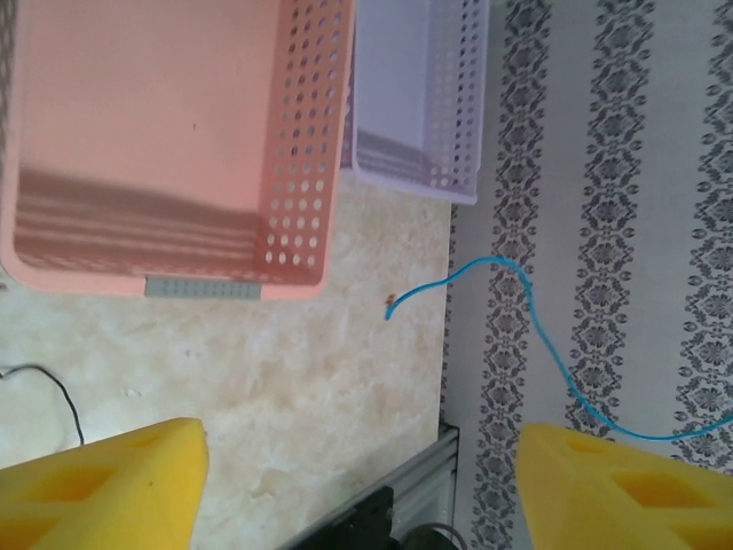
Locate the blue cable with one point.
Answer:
[486,260]

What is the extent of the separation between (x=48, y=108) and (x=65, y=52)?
0.036 metres

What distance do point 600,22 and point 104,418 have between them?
2.500ft

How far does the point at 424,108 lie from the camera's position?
59.6 centimetres

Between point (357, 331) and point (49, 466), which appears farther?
point (357, 331)

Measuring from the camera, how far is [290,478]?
45.5 cm

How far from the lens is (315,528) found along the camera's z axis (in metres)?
0.487

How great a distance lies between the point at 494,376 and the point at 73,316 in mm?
621

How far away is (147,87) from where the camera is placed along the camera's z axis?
30.7 cm

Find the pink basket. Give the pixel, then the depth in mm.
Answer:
(162, 138), 319 mm

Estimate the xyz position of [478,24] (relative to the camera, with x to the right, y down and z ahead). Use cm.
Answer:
(14.7, -31.3, 55.0)

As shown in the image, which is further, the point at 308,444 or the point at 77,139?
the point at 308,444

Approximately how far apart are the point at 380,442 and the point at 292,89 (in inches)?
17.12

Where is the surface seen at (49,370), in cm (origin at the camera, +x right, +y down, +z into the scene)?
(-19.3, 5.7, 27.8)

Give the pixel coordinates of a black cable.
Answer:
(70,401)

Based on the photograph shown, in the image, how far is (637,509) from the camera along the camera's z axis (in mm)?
61

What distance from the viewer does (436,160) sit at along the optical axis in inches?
23.24

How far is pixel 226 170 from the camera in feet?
1.192

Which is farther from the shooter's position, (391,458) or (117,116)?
(391,458)

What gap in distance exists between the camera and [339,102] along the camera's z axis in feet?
1.140
